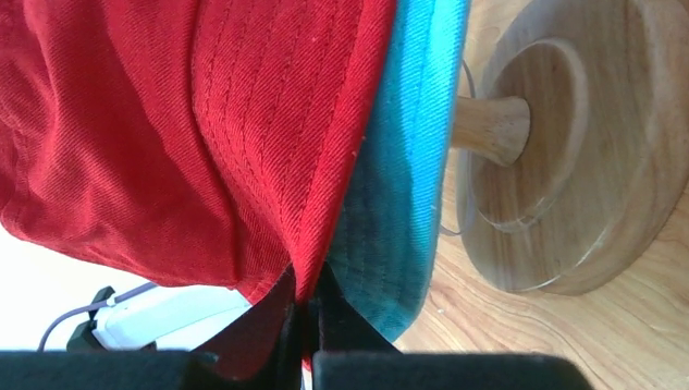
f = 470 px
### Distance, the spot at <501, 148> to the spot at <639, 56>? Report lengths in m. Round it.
Approximately 0.07 metres.

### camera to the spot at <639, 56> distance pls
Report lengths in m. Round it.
I'd estimate 0.17 metres.

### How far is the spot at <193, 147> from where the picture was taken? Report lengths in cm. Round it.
13 centimetres.

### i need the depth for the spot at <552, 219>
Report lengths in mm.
Its depth is about 205 millimetres.

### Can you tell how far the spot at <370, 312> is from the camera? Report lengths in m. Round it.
Looks like 0.13 metres.

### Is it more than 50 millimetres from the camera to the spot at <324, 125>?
Yes.

